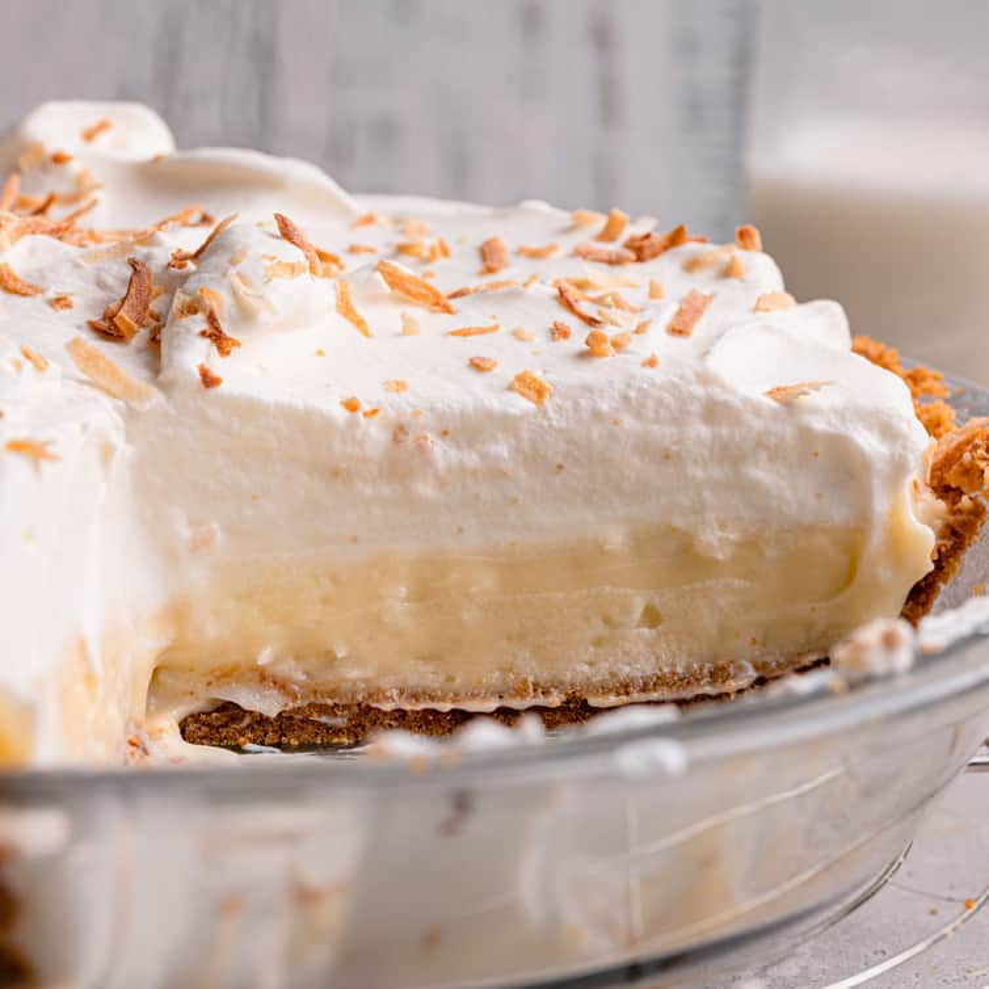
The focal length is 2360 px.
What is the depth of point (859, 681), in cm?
25.2
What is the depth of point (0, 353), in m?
0.299
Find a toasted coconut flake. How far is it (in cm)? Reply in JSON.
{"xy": [108, 373], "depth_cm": 30.6}
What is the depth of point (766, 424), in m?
0.315
